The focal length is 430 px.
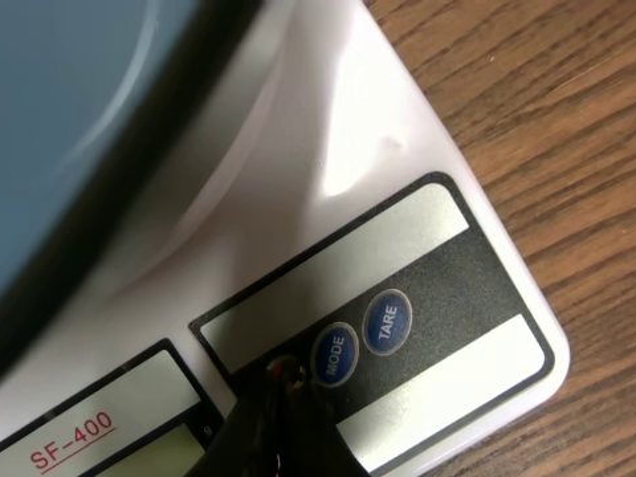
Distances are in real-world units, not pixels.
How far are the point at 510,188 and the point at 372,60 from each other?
52 mm

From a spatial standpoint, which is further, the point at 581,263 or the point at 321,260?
the point at 581,263

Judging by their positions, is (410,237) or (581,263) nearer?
(410,237)

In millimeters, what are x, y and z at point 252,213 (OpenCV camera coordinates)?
(-15, -6, 97)

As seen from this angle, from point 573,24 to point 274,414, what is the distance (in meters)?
0.124

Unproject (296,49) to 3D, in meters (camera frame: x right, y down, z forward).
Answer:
(-0.005, -0.042, 0.096)

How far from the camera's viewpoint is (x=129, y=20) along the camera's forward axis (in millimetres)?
98

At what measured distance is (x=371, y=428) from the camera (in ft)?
0.337

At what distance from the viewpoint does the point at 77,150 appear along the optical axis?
0.100 metres

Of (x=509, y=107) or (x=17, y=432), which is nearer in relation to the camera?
(x=17, y=432)

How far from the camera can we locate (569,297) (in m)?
0.119

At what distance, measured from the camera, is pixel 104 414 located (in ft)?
0.319

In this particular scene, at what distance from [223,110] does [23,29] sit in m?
0.053

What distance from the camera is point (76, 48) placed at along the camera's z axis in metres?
0.098

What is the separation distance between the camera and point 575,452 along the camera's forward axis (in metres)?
0.119

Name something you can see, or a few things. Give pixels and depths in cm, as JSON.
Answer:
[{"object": "white scale", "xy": [390, 159], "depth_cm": 9.7}]

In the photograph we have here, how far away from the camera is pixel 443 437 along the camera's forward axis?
4.10 inches

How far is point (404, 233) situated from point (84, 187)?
7.7 cm
